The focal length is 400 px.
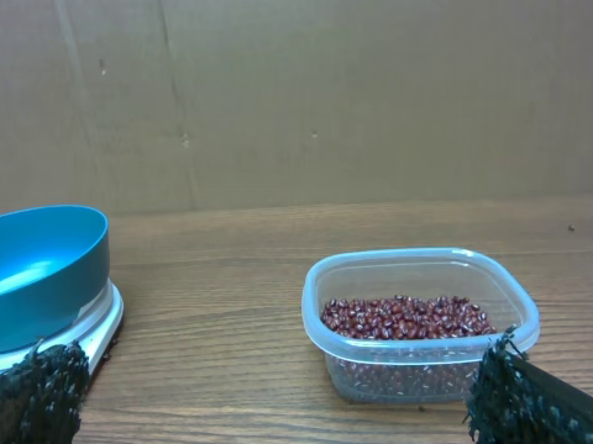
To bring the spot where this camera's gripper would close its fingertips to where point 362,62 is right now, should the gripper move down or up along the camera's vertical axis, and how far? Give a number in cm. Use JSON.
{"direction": "up", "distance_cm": 24.9}

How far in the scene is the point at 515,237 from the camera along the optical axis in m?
0.506

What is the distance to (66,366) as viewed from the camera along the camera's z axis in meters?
0.084

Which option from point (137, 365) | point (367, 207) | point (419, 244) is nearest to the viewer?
point (137, 365)

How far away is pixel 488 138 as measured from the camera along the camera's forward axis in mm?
584

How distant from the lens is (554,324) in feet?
1.194

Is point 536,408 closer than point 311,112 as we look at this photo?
Yes

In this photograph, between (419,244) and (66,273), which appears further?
(419,244)

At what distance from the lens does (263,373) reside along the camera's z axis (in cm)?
33.1

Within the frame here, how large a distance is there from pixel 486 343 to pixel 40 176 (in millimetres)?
656

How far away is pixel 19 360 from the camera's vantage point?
12.12 inches

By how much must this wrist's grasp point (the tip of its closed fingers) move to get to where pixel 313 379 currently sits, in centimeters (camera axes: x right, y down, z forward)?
(1.6, 9.2, 22.7)

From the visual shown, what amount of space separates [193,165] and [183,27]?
192mm

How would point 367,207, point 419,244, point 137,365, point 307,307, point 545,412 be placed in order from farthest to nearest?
point 367,207, point 419,244, point 137,365, point 307,307, point 545,412

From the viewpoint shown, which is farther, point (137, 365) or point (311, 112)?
point (311, 112)

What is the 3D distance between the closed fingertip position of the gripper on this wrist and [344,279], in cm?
25.7

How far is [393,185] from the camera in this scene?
61.8cm

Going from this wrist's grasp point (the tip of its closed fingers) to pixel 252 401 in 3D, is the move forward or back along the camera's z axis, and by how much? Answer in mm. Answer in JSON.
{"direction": "forward", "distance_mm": 211}

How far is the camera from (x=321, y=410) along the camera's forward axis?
295 millimetres

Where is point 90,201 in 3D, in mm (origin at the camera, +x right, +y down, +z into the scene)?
(-333, -33, 637)

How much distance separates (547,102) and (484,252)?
0.251m

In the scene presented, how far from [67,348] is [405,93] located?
55.2 cm

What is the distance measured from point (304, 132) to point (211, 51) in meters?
0.168

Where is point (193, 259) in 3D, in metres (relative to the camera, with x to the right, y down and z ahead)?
(-0.130, 0.047, 0.502)

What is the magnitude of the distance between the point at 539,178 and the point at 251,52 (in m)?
0.462

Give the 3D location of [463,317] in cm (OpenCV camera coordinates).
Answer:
(13.2, 7.5, 31.9)

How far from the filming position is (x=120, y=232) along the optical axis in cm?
58.4
